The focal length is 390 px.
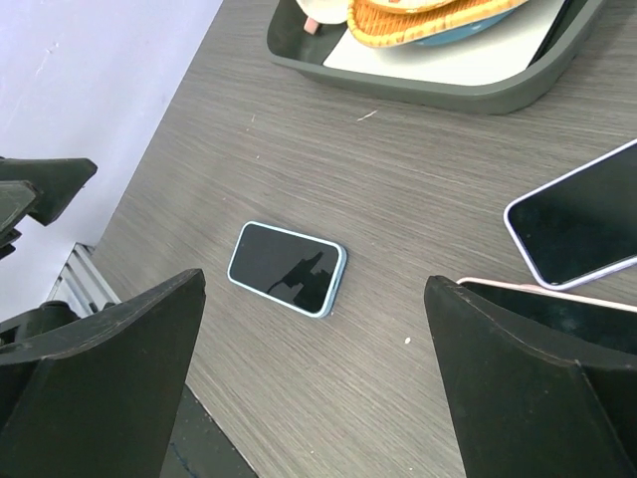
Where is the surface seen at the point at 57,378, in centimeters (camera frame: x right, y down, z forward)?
(-4.6, 2.5, 6.7)

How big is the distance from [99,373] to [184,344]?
51mm

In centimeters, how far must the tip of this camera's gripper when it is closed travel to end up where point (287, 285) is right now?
26.4

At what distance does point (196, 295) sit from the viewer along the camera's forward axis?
0.141m

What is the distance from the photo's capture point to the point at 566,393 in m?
0.065

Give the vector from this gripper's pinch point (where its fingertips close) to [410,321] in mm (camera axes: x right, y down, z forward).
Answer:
(80, 52, 182)

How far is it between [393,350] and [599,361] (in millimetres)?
277

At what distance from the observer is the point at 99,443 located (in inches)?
3.18

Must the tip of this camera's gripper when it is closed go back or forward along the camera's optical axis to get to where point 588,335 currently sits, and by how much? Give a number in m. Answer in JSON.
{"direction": "forward", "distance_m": 0.100}

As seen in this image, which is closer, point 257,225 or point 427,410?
point 427,410

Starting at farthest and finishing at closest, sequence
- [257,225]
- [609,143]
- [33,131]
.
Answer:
[33,131], [257,225], [609,143]

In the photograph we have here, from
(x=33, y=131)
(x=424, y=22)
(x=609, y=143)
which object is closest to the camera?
(x=609, y=143)

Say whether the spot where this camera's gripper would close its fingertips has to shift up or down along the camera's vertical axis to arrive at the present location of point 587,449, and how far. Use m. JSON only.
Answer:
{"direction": "down", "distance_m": 0.017}

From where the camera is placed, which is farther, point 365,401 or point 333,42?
point 333,42

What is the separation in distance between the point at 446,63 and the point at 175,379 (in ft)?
1.082

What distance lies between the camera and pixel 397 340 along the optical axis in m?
0.333

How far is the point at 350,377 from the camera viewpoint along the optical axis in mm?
347

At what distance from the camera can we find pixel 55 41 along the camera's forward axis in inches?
23.63

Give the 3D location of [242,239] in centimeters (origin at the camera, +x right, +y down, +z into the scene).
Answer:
(-9.4, 0.1, 47.1)

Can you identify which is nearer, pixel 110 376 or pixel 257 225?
pixel 110 376

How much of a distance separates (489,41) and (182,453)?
513 millimetres

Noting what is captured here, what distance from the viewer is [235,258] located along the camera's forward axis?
468 mm

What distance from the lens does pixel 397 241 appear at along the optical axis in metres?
0.359

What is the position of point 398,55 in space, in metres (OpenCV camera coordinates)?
(0.075, -0.175, 0.370)

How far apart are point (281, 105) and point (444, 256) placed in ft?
1.003

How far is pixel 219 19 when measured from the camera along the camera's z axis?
67.6 centimetres

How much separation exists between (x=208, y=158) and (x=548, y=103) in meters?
0.435
